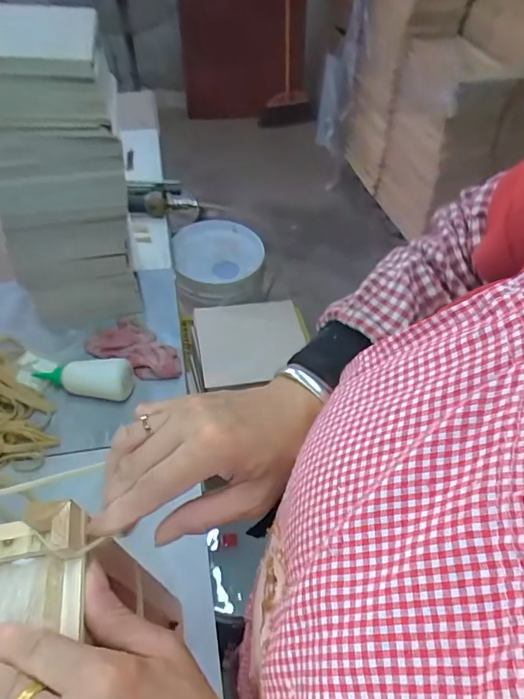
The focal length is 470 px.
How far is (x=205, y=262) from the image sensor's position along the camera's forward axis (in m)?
1.481

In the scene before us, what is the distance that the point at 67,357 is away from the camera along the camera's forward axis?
80.2 cm

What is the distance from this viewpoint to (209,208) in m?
2.634

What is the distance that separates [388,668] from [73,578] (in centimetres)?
18.3

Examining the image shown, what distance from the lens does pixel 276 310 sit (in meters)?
0.871

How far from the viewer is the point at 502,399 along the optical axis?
14.9 cm

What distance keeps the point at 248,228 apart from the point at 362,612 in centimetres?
161.1

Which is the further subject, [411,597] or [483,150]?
[483,150]

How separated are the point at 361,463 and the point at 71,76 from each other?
582 millimetres

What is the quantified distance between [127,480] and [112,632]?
0.251 feet

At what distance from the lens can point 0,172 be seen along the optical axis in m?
0.620

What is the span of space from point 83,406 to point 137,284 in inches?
9.34

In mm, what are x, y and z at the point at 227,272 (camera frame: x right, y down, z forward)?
(-107, -239, 1465)

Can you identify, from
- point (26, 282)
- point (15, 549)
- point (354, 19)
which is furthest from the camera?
point (354, 19)

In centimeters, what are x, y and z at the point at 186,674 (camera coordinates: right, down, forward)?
(-3.7, 15.7, 21.8)

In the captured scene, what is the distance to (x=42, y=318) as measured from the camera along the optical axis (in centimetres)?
82.1

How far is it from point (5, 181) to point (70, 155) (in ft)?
0.304

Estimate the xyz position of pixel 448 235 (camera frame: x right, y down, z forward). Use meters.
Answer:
(0.134, -0.081, 0.336)

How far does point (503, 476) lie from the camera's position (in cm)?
13.2

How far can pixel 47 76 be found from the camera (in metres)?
0.551

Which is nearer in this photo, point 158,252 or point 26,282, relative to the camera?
point 26,282

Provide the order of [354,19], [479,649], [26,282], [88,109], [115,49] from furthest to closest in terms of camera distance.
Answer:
[354,19], [115,49], [26,282], [88,109], [479,649]

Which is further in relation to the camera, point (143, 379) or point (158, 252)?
point (158, 252)
